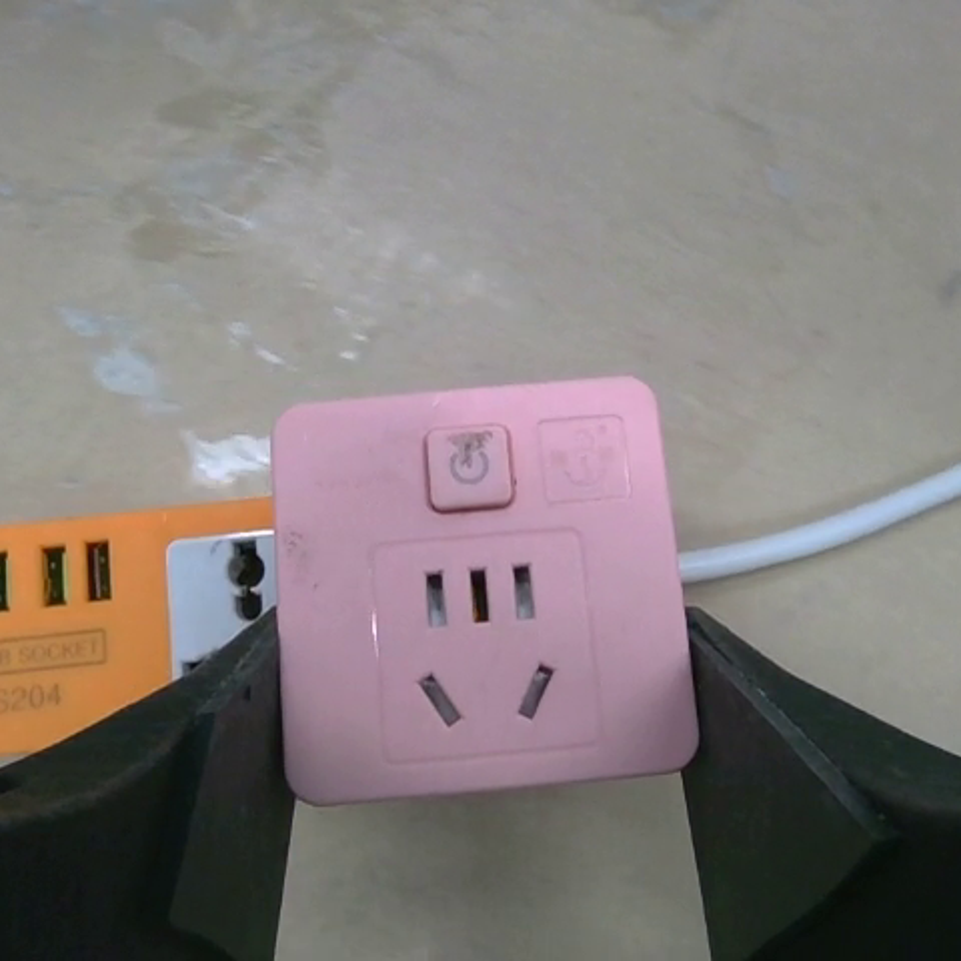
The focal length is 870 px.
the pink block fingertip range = 2.6 cm
